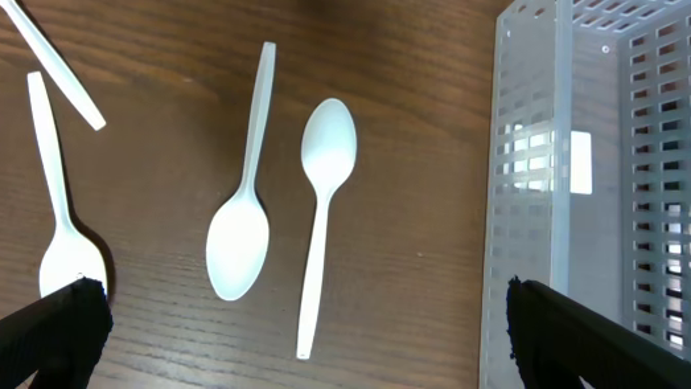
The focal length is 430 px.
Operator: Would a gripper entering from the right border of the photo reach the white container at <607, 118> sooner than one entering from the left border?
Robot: Yes
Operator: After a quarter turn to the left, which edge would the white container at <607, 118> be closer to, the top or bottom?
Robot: Top
